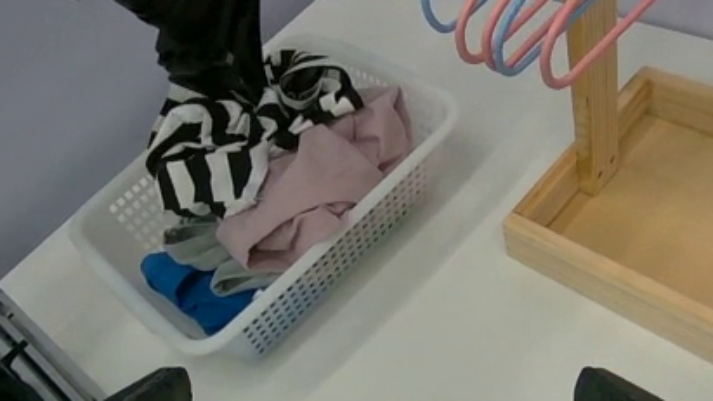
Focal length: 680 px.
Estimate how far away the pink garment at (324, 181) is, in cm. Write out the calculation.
Actual size: about 6.7 cm
Edges: (295, 152), (350, 207)
Size in the image = sqrt((350 - 295)^2 + (207 - 152)^2) = 78 px
Distance from the camera = focal length * actual size / size in the image = 680 * 6.7 / 78 = 58.4 cm
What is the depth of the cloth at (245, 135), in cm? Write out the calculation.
Actual size: about 20.9 cm
Edges: (146, 166), (360, 101)
Size in the image = sqrt((360 - 146)^2 + (166 - 101)^2) = 224 px
Distance from the camera = focal length * actual size / size in the image = 680 * 20.9 / 224 = 63.4 cm
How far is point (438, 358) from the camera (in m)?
0.613
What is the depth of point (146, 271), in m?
0.654
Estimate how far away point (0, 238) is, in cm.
85.2
